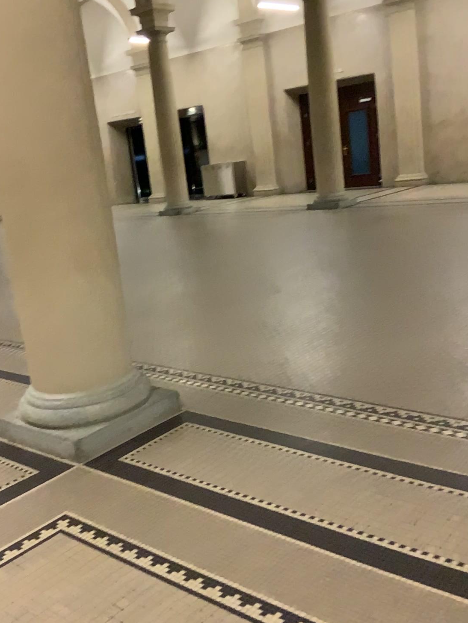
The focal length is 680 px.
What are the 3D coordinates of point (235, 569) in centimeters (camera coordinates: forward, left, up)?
(234, -1, -86)

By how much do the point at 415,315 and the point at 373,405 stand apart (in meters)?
1.60

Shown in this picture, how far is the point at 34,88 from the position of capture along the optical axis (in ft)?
10.1

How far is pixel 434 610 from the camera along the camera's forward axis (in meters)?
2.04

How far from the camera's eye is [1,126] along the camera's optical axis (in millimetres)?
3151

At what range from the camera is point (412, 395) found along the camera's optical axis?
367 centimetres

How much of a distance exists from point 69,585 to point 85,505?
0.53m

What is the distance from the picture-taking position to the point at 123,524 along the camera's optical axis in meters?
2.68

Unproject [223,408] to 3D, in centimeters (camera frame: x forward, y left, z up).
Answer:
(378, 6, -53)

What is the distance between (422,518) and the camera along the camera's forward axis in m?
2.52

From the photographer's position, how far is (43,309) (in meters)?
3.35

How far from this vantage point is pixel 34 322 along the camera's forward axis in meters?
3.39

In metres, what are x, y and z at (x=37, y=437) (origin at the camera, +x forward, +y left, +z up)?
(3.49, 1.01, -0.64)

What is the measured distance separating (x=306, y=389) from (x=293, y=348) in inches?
30.4

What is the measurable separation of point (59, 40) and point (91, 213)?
2.69ft

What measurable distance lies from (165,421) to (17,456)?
0.77m

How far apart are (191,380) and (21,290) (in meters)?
1.32

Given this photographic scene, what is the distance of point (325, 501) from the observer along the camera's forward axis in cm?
270

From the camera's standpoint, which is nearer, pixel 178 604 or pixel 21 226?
pixel 178 604
